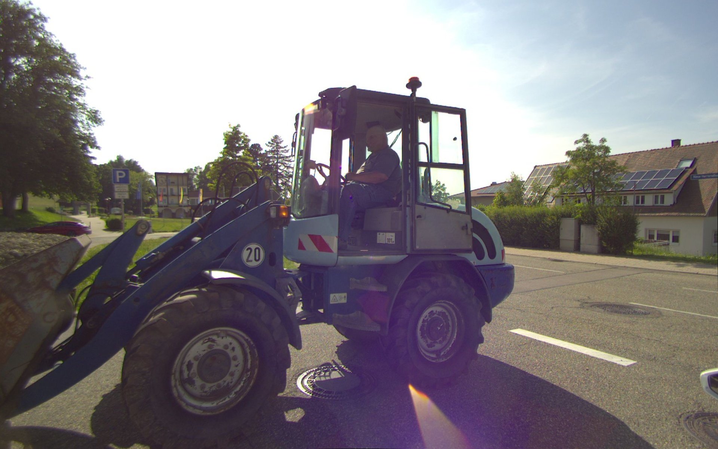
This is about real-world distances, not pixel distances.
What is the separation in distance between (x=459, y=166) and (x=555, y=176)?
58.8 feet

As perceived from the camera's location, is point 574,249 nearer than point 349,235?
No

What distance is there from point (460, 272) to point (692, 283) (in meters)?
9.25

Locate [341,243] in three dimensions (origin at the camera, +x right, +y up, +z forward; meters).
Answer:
(-0.19, -0.14, 3.44)

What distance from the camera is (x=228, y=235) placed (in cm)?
299

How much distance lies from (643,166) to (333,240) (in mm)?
45260

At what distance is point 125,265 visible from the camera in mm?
2883

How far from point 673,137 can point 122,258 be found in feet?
159

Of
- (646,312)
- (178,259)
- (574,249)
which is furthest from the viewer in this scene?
(574,249)

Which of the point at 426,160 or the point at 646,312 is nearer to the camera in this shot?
the point at 426,160

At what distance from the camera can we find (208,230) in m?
3.17

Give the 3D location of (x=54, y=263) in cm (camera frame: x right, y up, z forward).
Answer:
(-169, -19, 202)

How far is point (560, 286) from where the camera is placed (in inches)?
340

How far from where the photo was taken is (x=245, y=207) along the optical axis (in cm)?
338

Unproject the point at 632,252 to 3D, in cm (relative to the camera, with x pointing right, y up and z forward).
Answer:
(1104, -99, 1504)

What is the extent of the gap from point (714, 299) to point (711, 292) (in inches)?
33.2

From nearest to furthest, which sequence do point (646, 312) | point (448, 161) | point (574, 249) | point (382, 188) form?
point (448, 161) → point (382, 188) → point (646, 312) → point (574, 249)

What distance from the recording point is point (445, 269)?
3538 mm

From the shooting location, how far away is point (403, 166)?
3.79m

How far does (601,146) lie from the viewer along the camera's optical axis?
17761 millimetres

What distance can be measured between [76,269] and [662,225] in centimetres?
4252

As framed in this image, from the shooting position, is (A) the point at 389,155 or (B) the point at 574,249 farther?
(B) the point at 574,249

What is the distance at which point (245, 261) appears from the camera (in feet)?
9.97
